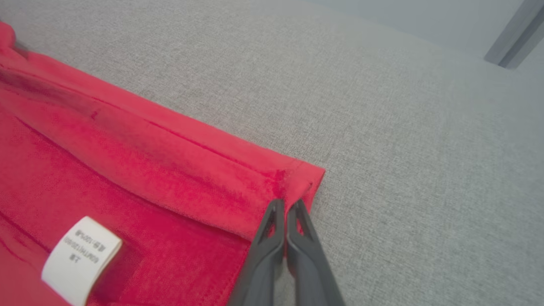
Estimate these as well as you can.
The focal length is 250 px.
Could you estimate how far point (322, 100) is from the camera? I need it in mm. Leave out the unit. 180
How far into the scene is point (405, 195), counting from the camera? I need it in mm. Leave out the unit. 133
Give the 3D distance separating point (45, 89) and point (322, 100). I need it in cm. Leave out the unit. 18.3
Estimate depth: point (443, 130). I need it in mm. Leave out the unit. 167
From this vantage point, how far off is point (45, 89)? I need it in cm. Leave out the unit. 16.5
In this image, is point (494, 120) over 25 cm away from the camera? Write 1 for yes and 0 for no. 0
